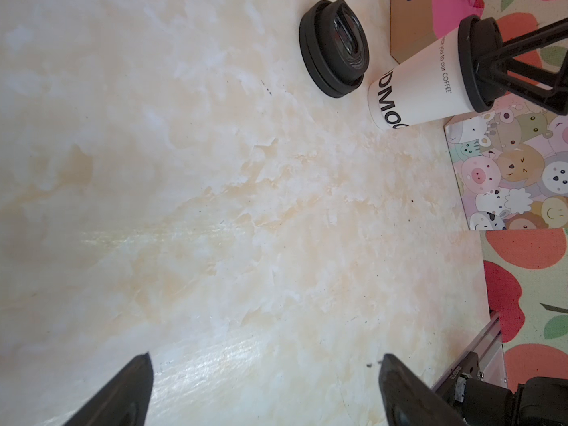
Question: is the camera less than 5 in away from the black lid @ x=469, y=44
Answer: Nope

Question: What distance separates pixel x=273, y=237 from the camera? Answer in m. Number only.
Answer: 0.228

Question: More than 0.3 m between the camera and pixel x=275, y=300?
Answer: Nope

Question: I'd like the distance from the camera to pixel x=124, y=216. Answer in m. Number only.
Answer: 0.152

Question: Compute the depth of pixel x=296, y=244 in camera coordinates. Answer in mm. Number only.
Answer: 245

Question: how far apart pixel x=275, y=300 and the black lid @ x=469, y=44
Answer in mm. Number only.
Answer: 285

